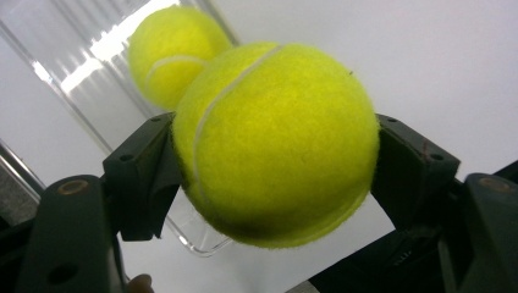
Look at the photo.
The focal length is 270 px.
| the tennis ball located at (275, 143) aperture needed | 2.6 inches. |
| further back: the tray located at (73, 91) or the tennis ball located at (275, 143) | The tray. |
